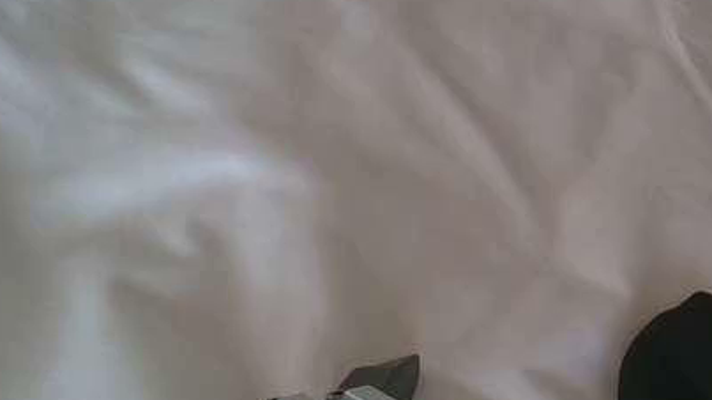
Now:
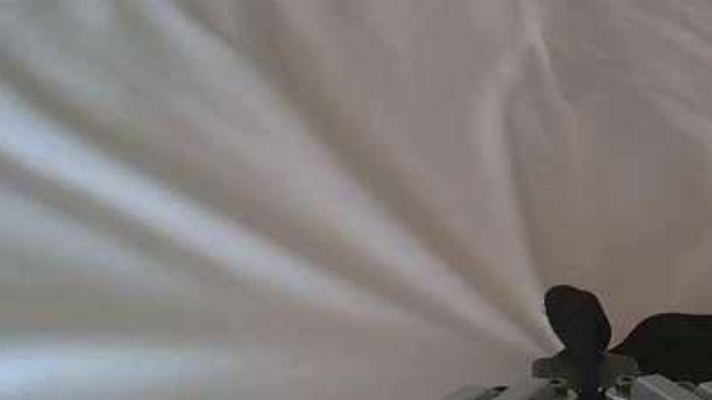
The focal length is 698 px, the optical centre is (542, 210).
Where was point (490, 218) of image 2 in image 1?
[651, 210]
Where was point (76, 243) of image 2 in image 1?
[285, 206]
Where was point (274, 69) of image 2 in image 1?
[434, 44]
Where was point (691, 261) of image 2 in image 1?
out of view
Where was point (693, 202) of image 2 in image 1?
out of view
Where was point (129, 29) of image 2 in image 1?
out of view
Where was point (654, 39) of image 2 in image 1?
out of view
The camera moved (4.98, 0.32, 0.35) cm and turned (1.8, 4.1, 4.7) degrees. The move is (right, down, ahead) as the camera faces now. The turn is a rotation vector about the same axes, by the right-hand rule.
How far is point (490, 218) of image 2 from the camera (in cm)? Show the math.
Match in image 1: (651, 210)
Lens distortion: small
Without the rotation = (651, 210) rotated by (-1.8, -4.1, -4.7) degrees = (601, 225)
Parallax in x = 601 - 490 = 111 px
Pixels from centre = 601 - 542 = 59 px
Depth = (focal length × move right - pixels from centre × move ahead) / parallax = (698 × 4.98 - 59 × 0.35) / 111 = (3476.04 - 20.65) / 111 = 3455.39 / 111 = 31.1 cm
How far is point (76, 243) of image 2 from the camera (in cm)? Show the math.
Match in image 1: (285, 206)
Lens distortion: small
Without the rotation = (285, 206) rotated by (-1.8, -4.1, -4.7) degrees = (228, 252)
Parallax in x = 228 - 76 = 152 px
Pixels from centre = 228 - 542 = -314 px
Depth = (focal length × move right - pixels from centre × move ahead) / parallax = (698 × 4.98 - (-314) × 0.35) / 152 = (3476.04 - (-109.9)) / 152 = 3585.94 / 152 = 23.6 cm
